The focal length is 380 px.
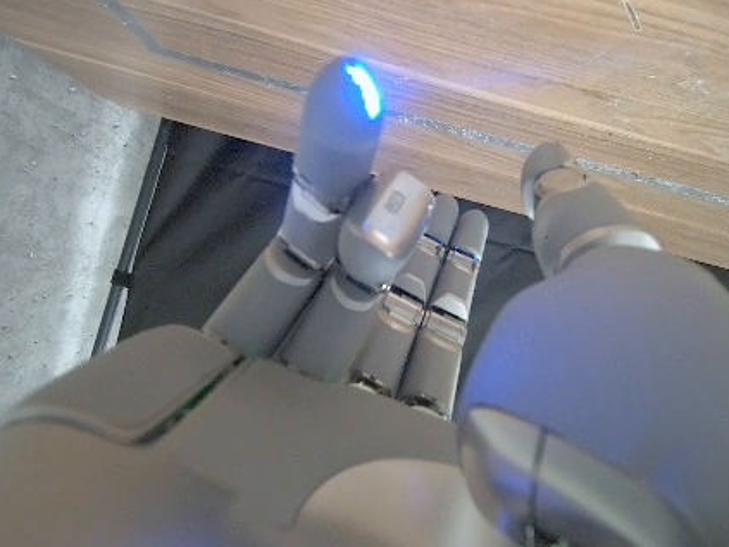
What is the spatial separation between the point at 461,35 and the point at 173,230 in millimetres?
609

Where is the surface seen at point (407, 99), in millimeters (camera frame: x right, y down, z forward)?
(41, -149, 362)

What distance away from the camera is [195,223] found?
27.68 inches

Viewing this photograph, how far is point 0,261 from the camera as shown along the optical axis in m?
0.552

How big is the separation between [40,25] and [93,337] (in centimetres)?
46.8

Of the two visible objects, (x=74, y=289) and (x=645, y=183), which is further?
(x=74, y=289)

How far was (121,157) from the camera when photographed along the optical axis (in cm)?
71.2

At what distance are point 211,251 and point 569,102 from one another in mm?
600

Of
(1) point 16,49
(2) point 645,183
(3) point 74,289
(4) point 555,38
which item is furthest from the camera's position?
(3) point 74,289

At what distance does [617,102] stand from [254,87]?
35.3 centimetres

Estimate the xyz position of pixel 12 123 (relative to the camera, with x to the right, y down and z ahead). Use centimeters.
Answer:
(-44.6, -17.5, 52.8)

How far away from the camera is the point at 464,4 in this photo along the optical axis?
0.226 meters

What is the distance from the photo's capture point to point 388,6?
0.247m

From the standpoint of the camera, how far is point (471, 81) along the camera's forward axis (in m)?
0.302

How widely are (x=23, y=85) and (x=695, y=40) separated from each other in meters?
0.703

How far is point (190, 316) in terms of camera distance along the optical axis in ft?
2.308

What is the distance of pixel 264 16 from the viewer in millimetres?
296

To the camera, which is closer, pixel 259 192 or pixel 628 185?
pixel 628 185

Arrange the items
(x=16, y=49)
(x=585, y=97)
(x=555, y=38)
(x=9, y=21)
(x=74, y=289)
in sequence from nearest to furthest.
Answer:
1. (x=555, y=38)
2. (x=585, y=97)
3. (x=9, y=21)
4. (x=16, y=49)
5. (x=74, y=289)

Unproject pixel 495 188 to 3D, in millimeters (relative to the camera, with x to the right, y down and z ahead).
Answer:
(193, -113, 554)

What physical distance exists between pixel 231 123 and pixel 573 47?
1.597 feet

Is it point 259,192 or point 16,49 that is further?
point 259,192

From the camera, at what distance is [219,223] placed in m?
0.700
